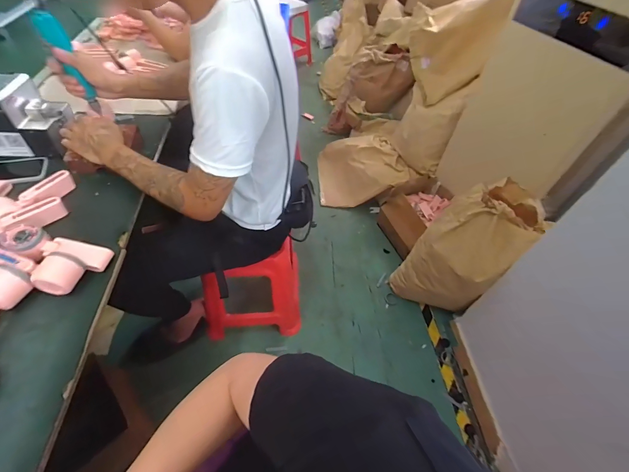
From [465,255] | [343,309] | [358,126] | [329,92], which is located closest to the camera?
[465,255]

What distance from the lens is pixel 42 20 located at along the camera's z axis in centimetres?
60.0

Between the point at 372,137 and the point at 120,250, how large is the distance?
1543 millimetres

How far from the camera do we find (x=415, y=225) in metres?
1.376

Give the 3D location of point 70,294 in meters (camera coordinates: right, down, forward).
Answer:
(-0.419, 0.100, 0.527)

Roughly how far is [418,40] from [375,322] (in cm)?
128.2

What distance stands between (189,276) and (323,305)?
0.596 metres

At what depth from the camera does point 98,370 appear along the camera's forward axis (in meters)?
0.846

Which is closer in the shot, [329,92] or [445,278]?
[445,278]

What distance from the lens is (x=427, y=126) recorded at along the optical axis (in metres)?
1.526

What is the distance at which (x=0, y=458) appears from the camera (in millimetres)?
373

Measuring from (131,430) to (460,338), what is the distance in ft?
3.551

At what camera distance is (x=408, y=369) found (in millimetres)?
1140

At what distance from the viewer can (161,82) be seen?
0.771m

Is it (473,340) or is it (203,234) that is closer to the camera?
(203,234)

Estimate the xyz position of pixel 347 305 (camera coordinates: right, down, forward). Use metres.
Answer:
(0.137, 0.289, 1.280)

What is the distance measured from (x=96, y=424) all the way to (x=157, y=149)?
696 mm

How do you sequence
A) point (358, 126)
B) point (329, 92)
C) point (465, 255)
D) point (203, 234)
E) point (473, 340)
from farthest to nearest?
point (329, 92) → point (358, 126) → point (473, 340) → point (465, 255) → point (203, 234)

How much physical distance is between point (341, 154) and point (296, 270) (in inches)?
32.48

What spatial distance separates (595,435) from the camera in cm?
79.5

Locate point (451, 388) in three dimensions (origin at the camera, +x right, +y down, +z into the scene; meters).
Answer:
(0.486, 0.541, 1.089)

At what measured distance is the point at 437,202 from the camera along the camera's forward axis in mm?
1428
